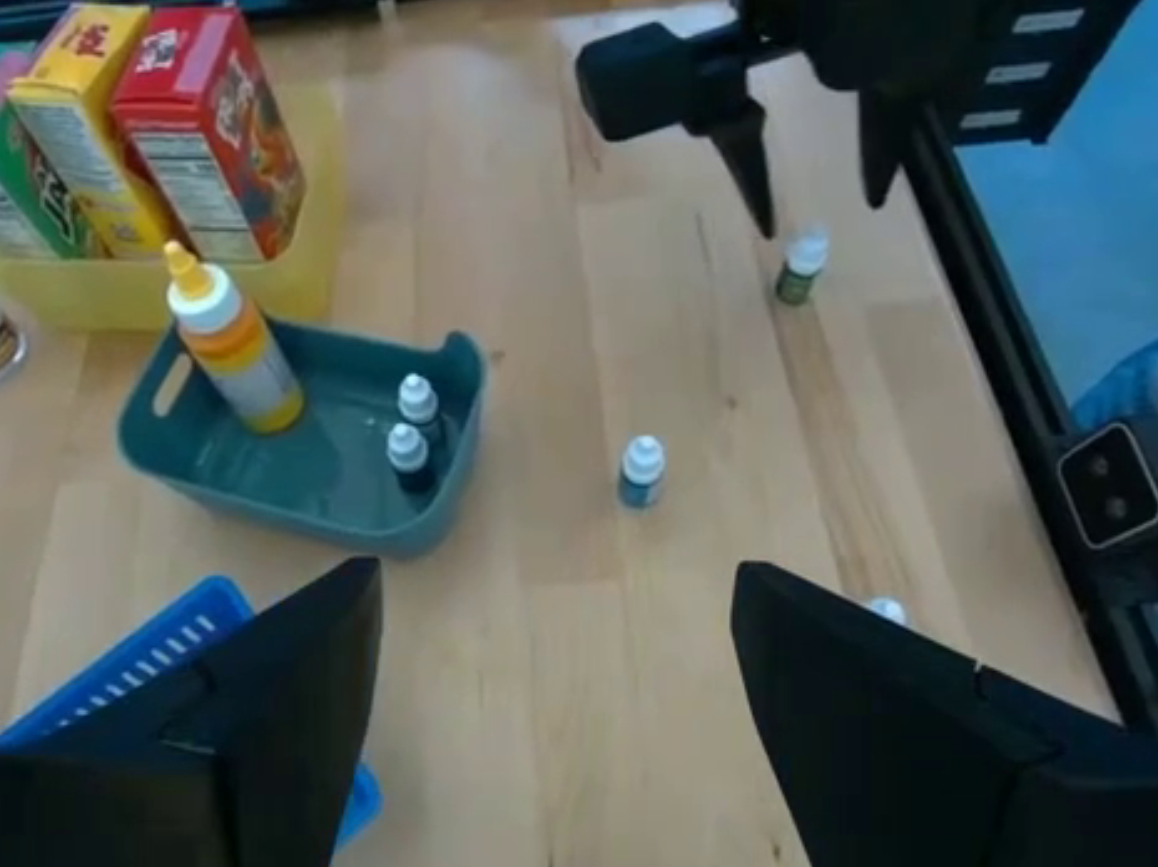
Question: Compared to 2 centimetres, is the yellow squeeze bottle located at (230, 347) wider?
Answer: yes

